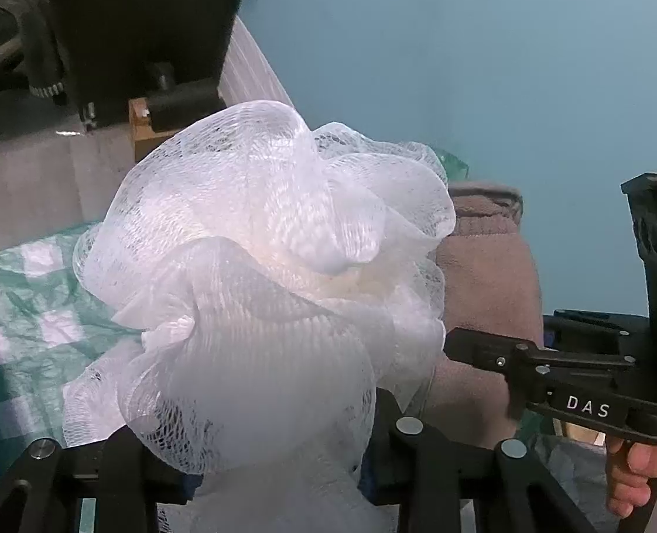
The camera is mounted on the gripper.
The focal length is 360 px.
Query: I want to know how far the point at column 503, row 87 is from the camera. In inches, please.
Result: about 14.5 in
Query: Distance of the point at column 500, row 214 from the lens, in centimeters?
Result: about 18.6 cm
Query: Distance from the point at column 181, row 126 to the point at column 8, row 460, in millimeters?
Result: about 1038 mm
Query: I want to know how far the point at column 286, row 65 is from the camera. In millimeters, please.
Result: about 733 mm
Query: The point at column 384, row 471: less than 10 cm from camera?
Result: yes
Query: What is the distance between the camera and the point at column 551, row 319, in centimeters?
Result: about 18.9 cm
